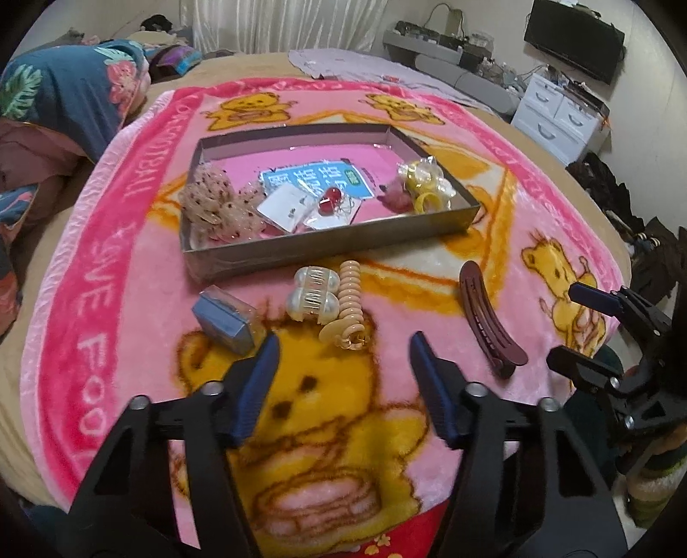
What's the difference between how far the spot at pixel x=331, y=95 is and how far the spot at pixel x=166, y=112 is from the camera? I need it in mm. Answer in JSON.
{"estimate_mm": 149}
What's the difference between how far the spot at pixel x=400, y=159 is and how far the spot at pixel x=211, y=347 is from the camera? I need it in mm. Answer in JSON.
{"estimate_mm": 212}
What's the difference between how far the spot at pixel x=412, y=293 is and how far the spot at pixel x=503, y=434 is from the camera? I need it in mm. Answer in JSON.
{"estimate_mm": 171}
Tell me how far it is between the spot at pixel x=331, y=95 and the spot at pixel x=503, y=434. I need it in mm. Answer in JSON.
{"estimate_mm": 706}
